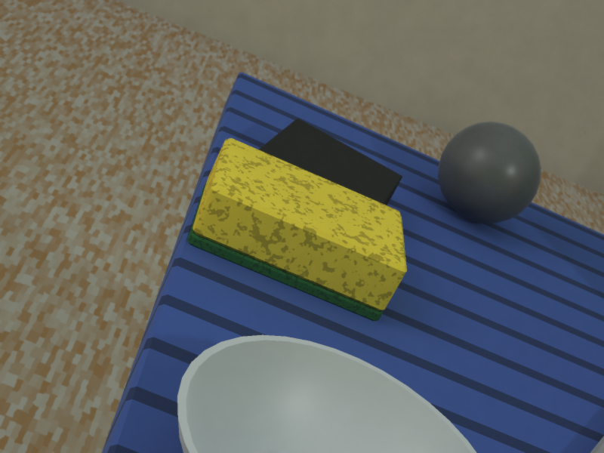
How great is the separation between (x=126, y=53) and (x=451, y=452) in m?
2.327

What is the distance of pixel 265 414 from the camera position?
398 millimetres

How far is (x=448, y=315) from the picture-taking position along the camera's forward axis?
0.565 meters

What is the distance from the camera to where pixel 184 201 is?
2.071 metres

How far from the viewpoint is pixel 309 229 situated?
19.78 inches

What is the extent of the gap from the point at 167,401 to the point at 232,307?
3.34 inches

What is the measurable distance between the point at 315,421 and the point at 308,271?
117mm

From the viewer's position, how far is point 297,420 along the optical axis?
40.5 cm

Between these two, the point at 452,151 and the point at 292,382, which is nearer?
the point at 292,382

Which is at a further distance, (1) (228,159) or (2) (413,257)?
(2) (413,257)

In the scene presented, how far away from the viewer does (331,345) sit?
0.487m

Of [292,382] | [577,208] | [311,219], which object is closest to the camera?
[292,382]

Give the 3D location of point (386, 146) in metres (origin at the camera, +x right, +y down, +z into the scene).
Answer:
(0.060, -0.057, 0.751)

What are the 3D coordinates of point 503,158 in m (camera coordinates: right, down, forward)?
(0.126, -0.042, 0.658)

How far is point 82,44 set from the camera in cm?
253.4

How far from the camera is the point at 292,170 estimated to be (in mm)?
552

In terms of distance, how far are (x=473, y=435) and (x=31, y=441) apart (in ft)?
3.196
